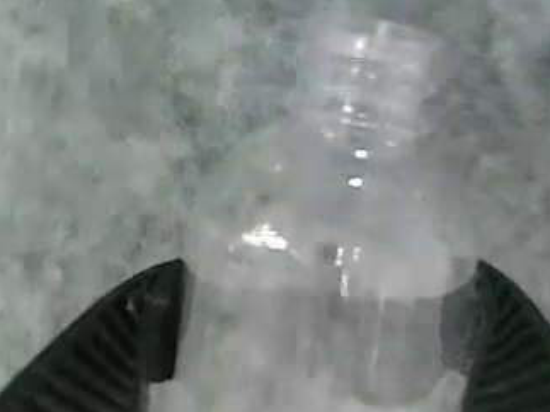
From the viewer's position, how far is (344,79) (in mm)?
126

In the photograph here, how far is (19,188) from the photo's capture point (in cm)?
13.3

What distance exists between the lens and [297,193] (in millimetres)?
125

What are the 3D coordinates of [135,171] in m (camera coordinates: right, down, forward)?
(-0.024, -0.006, 0.132)

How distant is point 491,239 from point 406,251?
0.71 inches

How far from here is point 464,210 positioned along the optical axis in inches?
5.23

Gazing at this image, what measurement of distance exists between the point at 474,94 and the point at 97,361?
7.3 cm

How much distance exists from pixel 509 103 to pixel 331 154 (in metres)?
0.03

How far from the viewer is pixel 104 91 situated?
12.7 cm

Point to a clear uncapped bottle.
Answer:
(353,145)

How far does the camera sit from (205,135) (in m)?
0.13

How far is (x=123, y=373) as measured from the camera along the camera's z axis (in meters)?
0.10

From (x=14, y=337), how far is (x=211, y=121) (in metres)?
0.06

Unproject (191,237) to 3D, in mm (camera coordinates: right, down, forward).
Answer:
(-14, 5, 133)

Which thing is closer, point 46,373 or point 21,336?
point 46,373

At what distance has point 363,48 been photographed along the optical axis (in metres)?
0.12
